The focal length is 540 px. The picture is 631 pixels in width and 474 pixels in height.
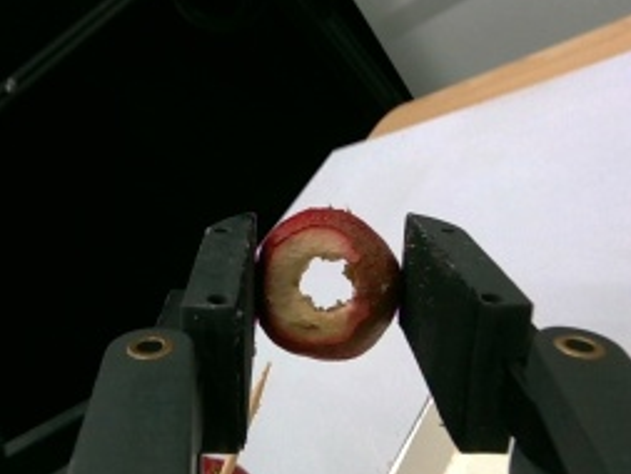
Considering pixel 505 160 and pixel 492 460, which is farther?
pixel 505 160

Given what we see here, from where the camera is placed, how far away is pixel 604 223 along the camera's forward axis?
258 mm

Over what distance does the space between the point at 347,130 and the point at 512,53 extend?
54.1 cm

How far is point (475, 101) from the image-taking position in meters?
0.486

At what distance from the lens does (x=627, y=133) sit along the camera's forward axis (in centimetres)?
29.5

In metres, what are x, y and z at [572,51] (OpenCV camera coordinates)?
(0.204, -0.148, 0.439)

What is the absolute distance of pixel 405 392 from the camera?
26.6 cm

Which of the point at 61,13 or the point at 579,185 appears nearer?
the point at 579,185

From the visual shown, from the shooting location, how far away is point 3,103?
1.049 metres

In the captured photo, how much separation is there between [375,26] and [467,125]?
150.0 cm

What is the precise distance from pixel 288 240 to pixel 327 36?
1412mm

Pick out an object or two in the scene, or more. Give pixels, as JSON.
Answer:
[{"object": "cored fruit ring", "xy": [330, 285]}]

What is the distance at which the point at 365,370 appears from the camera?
0.298 metres

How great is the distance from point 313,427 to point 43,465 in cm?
24.5

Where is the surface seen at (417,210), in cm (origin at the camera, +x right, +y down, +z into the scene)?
(7.3, -1.9, 39.4)

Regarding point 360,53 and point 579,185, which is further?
point 360,53

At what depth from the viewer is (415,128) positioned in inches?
20.17

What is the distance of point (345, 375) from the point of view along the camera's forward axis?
0.308 m
